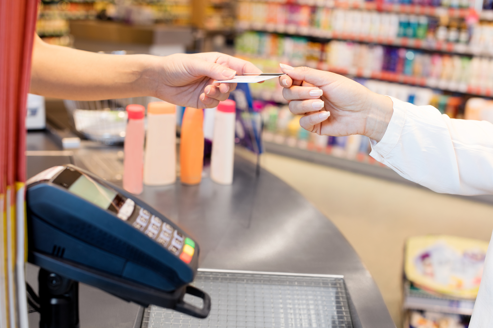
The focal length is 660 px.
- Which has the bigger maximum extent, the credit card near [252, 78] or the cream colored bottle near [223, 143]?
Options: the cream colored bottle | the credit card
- the cream colored bottle
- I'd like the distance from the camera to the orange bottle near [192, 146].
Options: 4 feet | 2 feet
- 4 feet
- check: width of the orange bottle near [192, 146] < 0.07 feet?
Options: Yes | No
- No
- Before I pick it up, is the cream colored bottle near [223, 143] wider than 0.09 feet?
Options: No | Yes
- Yes
